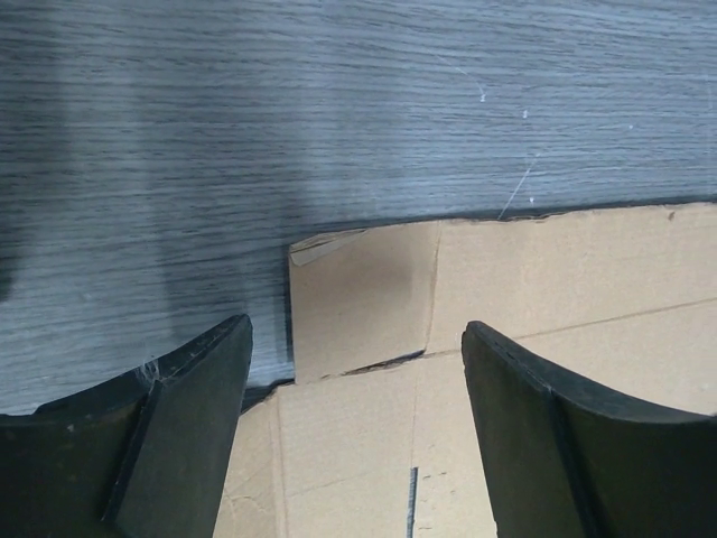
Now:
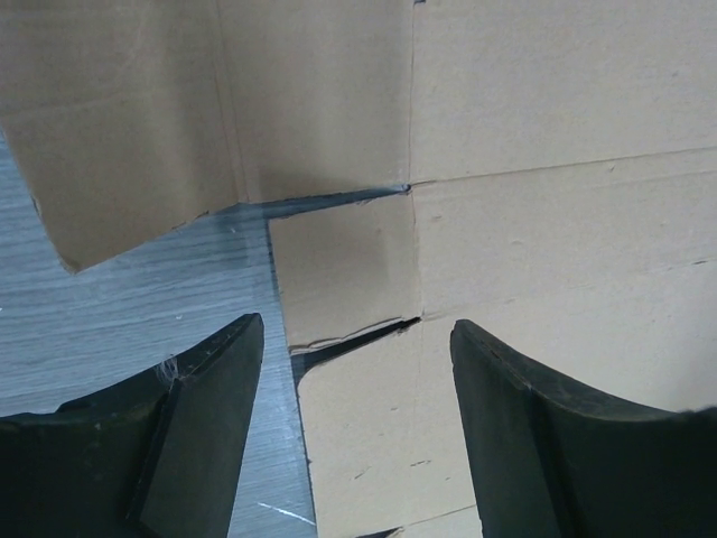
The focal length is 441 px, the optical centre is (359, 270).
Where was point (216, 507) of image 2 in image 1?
on the gripper
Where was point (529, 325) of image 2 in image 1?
out of view
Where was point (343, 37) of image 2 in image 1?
out of view
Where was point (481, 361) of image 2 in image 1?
on the gripper
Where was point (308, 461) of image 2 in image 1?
out of view
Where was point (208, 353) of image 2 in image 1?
on the gripper
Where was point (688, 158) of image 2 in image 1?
out of view
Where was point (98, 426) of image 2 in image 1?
on the gripper
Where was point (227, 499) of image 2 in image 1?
on the gripper
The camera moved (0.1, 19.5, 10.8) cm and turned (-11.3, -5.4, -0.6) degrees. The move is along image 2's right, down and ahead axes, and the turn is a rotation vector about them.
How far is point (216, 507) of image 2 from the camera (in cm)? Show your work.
Same point in image 1: it moves with the camera, so can't triangulate
Estimated depth ≈ 10.4 cm
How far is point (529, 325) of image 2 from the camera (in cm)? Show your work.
Same point in image 1: out of view, so can't triangulate
Estimated depth ≈ 22.5 cm
